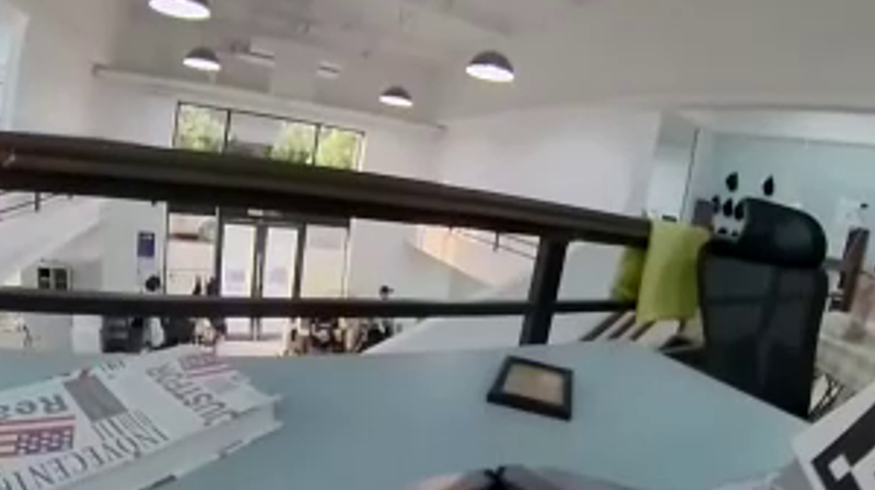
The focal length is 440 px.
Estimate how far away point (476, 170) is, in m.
6.085
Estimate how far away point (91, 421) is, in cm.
28.5
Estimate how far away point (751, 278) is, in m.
1.126
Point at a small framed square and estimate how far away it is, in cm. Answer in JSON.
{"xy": [526, 386], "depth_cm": 59.2}
